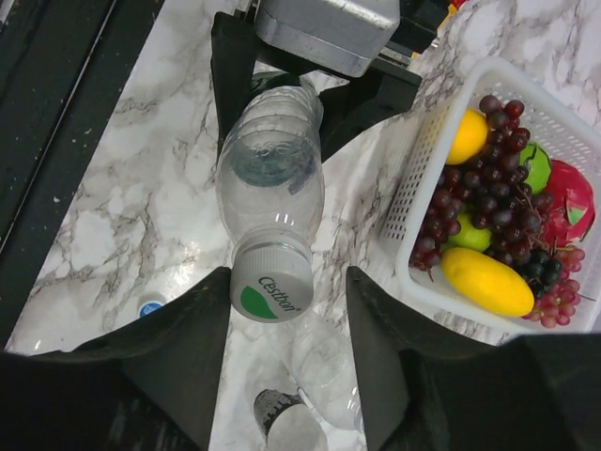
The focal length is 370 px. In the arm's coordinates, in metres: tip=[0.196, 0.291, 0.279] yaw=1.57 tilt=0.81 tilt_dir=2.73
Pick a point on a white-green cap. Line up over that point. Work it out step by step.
White-green cap: at (272, 276)
Where the gripper would land: (287, 276)
Gap right in the picture ≈ -0.011 m
Gap up in the picture ≈ 0.004 m
Picture right, in the arm's axes = (cos(yaw), sin(yaw)) = (cos(1.57), sin(1.57)) = (0.001, 1.000)
Picture up, in the arm's axes = (-sin(yaw), cos(yaw)) = (-1.000, 0.001)
Move = gap right * picture right + gap up * picture up = -0.011 * (0.001, 1.000) + 0.004 * (-1.000, 0.001) = (-0.004, -0.011) m
Target = tip + move = (0.196, 0.291) + (-0.004, -0.011) = (0.192, 0.280) m
Length of the move = sqrt((-0.004)^2 + (-0.011)^2) = 0.012 m
Lined up to begin with (within 0.02 m)? 0.012 < 0.02, so yes
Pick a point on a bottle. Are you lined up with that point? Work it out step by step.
Bottle: at (269, 176)
Where the gripper would land: (287, 276)
Gap right in the picture ≈ 0.001 m
Gap up in the picture ≈ 0.040 m
Picture right, in the arm's axes = (cos(yaw), sin(yaw)) = (cos(1.57), sin(1.57)) = (0.001, 1.000)
Picture up, in the arm's axes = (-sin(yaw), cos(yaw)) = (-1.000, 0.001)
Move = gap right * picture right + gap up * picture up = 0.001 * (0.001, 1.000) + 0.040 * (-1.000, 0.001) = (-0.040, 0.001) m
Target = tip + move = (0.196, 0.291) + (-0.040, 0.001) = (0.156, 0.292) m
Length of the move = sqrt((-0.040)^2 + 0.001^2) = 0.040 m
Lined up (within 0.02 m)? 0.040 >= 0.02, so no
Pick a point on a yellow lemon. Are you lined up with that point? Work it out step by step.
Yellow lemon: at (483, 279)
Where the gripper would land: (287, 276)
Gap right in the picture ≈ 0.289 m
Gap up in the picture ≈ -0.079 m
Picture right, in the arm's axes = (cos(yaw), sin(yaw)) = (cos(1.57), sin(1.57)) = (0.001, 1.000)
Picture up, in the arm's axes = (-sin(yaw), cos(yaw)) = (-1.000, 0.001)
Move = gap right * picture right + gap up * picture up = 0.289 * (0.001, 1.000) + (-0.079) * (-1.000, 0.001) = (0.079, 0.289) m
Target = tip + move = (0.196, 0.291) + (0.079, 0.289) = (0.275, 0.580) m
Length of the move = sqrt(0.079^2 + 0.289^2) = 0.300 m
Lined up (within 0.02 m)? 0.300 >= 0.02, so no
